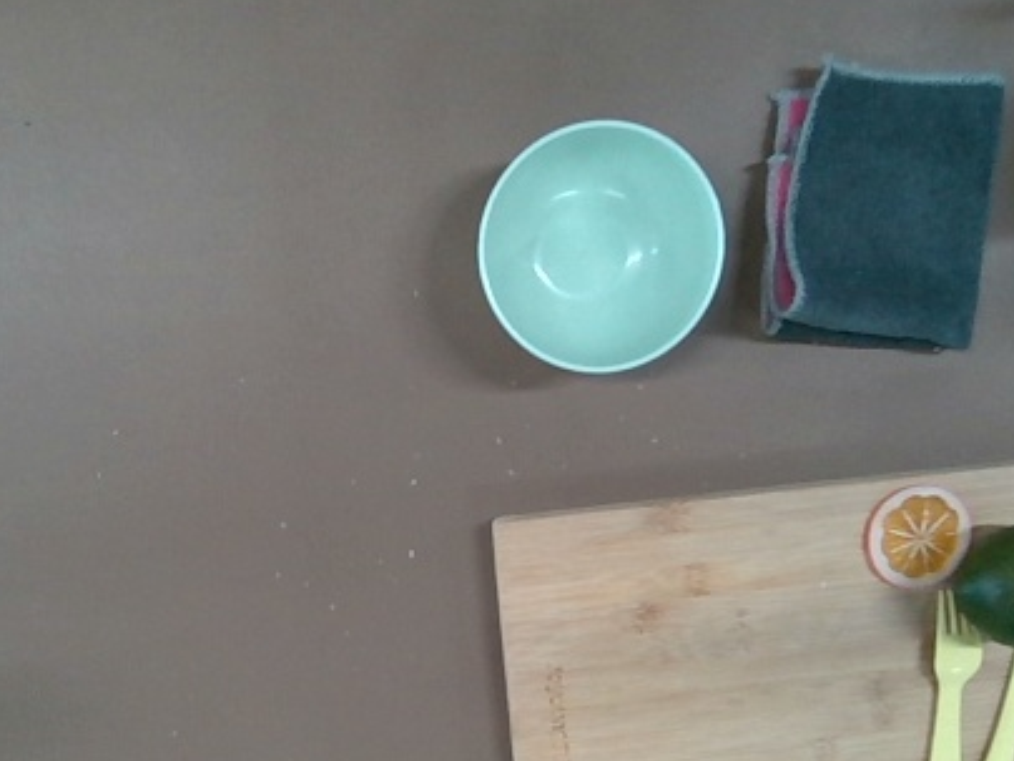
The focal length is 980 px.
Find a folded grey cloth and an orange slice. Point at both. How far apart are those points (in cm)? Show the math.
Folded grey cloth: pixel (892, 202), depth ~ 49.8 cm
Orange slice: pixel (914, 536), depth ~ 53.0 cm
Difference across the image ~ 17.6 cm
Depth difference = 53.0 - 49.8 = 3.2 cm
Straight-line distance = sqrt(difference across the image**2 + depth difference**2) = sqrt(17.6**2 + 3.2**2) = 17.9 cm
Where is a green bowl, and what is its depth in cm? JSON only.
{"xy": [601, 244], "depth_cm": 50.8}
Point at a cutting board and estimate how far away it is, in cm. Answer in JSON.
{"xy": [716, 666], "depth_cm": 54.8}
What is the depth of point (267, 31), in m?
0.50
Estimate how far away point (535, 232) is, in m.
0.51
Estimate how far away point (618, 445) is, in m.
0.54
